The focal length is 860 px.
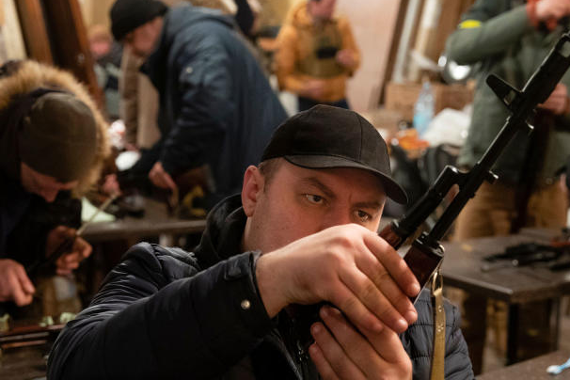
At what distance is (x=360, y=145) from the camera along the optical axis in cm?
148

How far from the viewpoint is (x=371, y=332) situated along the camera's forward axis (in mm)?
1146

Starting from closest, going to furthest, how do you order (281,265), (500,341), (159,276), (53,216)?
(281,265)
(159,276)
(53,216)
(500,341)

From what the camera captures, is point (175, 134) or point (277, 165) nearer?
point (277, 165)

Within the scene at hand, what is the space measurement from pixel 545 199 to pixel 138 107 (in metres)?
2.55

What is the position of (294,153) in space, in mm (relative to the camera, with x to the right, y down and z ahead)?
(17, -63, 1496)

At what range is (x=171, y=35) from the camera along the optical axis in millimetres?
4240

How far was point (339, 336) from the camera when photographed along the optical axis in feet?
3.85

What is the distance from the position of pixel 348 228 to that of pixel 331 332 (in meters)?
0.17

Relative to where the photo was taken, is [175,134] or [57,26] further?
[57,26]

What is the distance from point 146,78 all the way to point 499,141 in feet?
13.5

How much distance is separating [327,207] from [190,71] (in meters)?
2.74

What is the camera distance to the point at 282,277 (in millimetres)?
1114

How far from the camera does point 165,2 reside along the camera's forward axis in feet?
16.3

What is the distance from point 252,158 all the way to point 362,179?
2762 millimetres

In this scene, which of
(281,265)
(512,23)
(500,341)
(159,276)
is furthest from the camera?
(500,341)

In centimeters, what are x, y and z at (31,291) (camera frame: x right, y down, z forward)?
(-81, 32, 276)

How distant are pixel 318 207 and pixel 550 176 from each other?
2893mm

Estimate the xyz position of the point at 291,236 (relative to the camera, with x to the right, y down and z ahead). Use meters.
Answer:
(0.01, 0.08, 1.48)

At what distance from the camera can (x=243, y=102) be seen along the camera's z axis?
4.21 m

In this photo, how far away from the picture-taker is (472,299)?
4220 millimetres

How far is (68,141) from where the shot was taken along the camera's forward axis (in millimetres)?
2598

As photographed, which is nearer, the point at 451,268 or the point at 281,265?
the point at 281,265
